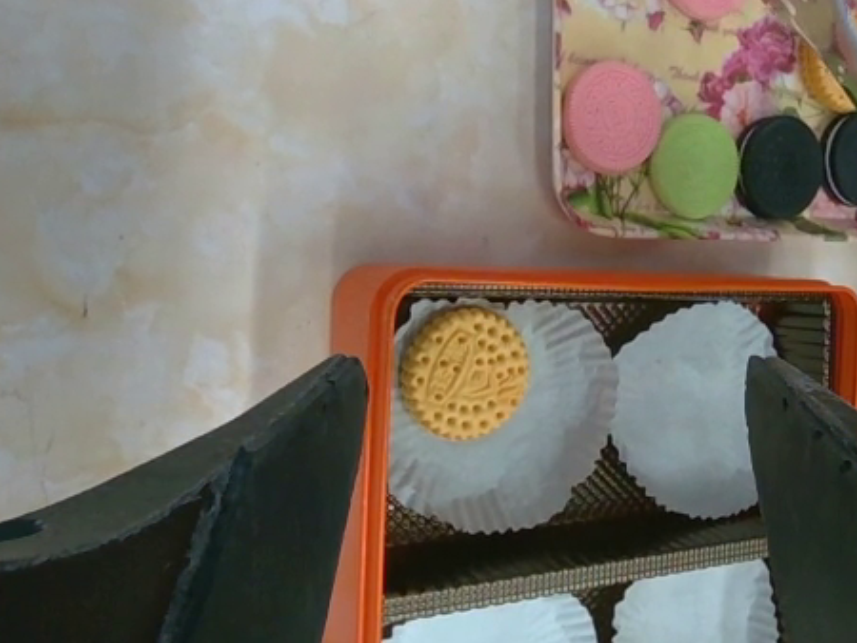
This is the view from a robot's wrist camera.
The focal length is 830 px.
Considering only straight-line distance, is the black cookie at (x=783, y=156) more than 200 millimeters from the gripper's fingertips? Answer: yes
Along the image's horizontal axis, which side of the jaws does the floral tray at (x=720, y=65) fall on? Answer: right
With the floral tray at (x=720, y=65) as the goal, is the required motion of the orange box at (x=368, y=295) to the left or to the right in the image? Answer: right
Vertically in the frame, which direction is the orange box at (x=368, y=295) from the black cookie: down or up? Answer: down
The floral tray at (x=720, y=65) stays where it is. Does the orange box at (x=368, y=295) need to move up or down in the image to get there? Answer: up
